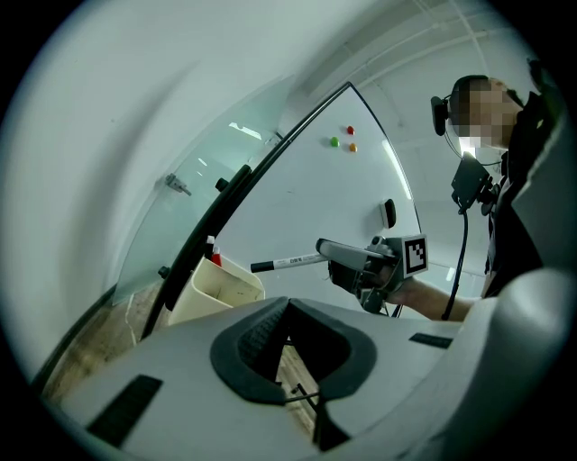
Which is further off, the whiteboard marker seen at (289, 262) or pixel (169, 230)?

Pixel (169, 230), I'd say.

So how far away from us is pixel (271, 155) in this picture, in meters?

It's 0.257 meters away.

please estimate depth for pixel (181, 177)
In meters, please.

Maybe 0.716 meters.

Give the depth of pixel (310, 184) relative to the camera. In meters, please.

Looks like 0.307 meters.

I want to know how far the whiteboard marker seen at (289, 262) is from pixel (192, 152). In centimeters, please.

Around 94.0 centimeters, point to point.

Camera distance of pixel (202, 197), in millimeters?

Around 1039 millimeters.

